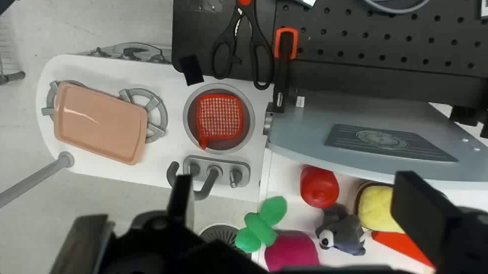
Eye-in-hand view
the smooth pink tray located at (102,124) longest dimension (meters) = 0.227
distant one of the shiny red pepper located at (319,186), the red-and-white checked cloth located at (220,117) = red-and-white checked cloth
